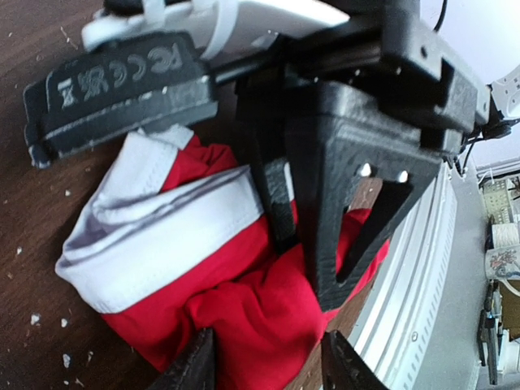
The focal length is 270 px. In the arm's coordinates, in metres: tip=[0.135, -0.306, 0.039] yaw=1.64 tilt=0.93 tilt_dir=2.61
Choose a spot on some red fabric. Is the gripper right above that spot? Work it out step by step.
Red fabric: at (244, 292)
Spot straight below the gripper: (270, 342)
Gap right in the picture ~ -0.008 m
Gap up in the picture ~ 0.019 m
Picture right, in the arm's axes = (cos(yaw), sin(yaw)) = (cos(1.64), sin(1.64)) = (-0.069, 0.998)
Picture up, in the arm's axes = (-sin(yaw), cos(yaw)) = (-0.998, -0.069)
Move = gap right * picture right + gap up * picture up = -0.008 * (-0.069, 0.998) + 0.019 * (-0.998, -0.069) = (-0.018, -0.009) m
Target = tip + move = (0.135, -0.306) + (-0.018, -0.009) = (0.117, -0.315) m
Length of the move = sqrt((-0.018)**2 + (-0.009)**2) = 0.02012 m
Lined up (within 0.02 m)? 0.02012 >= 0.02, so no
